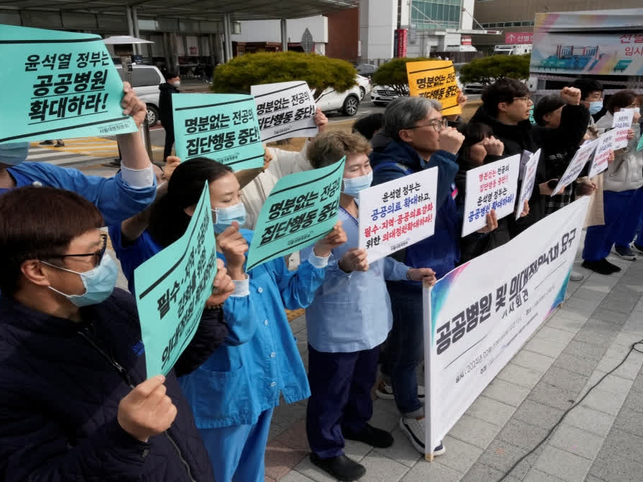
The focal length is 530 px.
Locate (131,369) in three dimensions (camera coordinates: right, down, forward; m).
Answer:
(-0.55, 0.37, 1.48)

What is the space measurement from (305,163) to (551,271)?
209 centimetres

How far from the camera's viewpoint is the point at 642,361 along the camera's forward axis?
4224mm

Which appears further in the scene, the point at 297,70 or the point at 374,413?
the point at 297,70

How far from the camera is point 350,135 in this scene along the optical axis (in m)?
2.75

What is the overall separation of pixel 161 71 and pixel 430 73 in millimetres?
14070

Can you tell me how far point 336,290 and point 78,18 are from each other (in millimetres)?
32368

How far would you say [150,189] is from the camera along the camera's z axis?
2.21 metres

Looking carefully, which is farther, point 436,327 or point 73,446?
point 436,327

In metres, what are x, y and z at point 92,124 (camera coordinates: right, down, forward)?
(-0.86, -0.44, 1.94)

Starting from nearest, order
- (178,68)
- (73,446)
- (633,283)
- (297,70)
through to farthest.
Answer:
(73,446) < (633,283) < (297,70) < (178,68)

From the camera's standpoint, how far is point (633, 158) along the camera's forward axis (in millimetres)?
5672

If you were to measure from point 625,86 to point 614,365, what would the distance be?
35.1ft

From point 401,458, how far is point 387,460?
3.5 inches

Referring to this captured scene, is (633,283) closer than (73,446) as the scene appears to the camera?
No

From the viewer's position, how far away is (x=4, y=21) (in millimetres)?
25217

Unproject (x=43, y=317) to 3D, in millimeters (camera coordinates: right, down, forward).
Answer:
(-708, 194, 1310)

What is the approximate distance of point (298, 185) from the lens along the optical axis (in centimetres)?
198

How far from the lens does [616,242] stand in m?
6.38

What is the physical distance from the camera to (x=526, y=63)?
21128 mm

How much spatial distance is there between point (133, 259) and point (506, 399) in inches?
108

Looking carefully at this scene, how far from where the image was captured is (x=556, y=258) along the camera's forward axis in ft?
13.7

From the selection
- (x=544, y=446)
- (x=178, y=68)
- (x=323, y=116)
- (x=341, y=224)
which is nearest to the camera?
(x=341, y=224)
